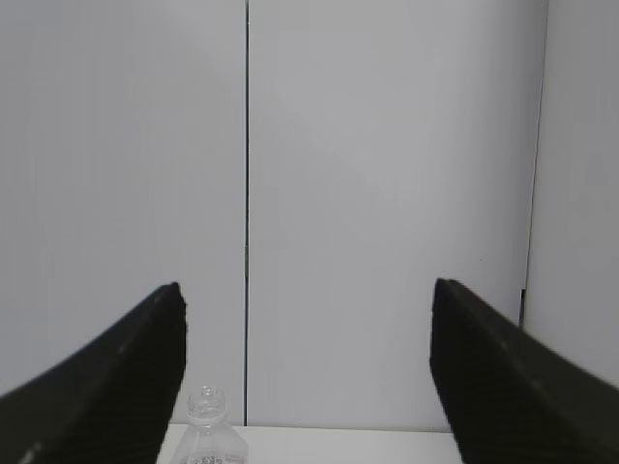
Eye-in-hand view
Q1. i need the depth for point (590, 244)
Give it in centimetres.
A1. 50.8

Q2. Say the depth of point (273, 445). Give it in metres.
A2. 0.632

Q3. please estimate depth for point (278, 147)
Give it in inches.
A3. 24.4

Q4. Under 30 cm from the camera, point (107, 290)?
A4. no

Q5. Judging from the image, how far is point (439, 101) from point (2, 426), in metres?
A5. 0.605

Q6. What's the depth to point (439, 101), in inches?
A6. 24.0

